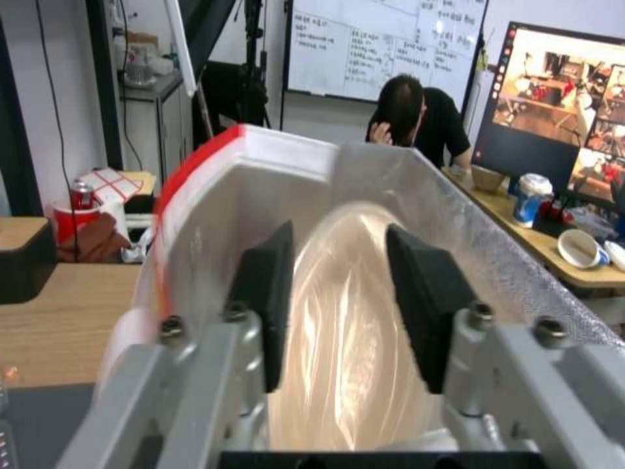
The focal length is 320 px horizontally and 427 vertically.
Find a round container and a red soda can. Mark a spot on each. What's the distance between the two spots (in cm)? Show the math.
Round container: pixel (534, 186), depth ≈ 102.4 cm
Red soda can: pixel (83, 194), depth ≈ 95.6 cm
Gap in the image plane ≈ 143.1 cm
Depth gap = 102.4 − 95.6 = 6.8 cm
Total distance = √(gap in the image plane² + depth gap²) = √(143.1² + 6.8²) = 143.3 cm
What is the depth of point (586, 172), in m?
0.983
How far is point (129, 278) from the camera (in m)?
0.622
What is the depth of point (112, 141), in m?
1.165
